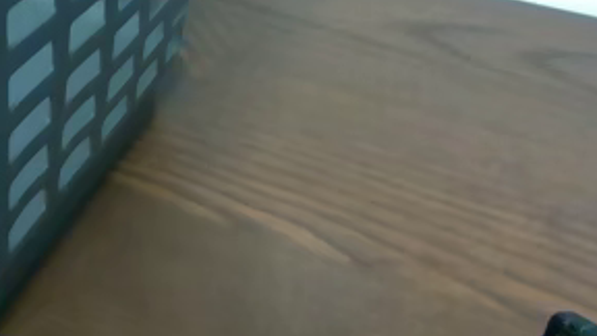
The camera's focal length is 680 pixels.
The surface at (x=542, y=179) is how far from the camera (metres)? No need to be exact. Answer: 0.41m.
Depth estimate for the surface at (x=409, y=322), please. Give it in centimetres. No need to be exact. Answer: 31cm.
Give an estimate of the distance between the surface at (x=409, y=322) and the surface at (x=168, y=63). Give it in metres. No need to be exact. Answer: 0.18m.
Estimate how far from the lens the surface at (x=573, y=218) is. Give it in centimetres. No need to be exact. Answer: 39cm.
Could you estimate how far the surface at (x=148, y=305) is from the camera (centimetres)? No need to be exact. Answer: 30cm.
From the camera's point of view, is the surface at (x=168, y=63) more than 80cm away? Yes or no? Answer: No.
